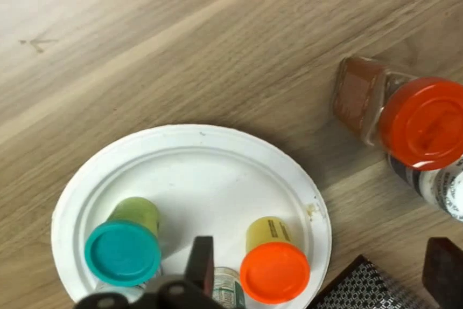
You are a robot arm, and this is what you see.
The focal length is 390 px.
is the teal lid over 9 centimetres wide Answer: No
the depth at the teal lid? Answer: 27.2 centimetres
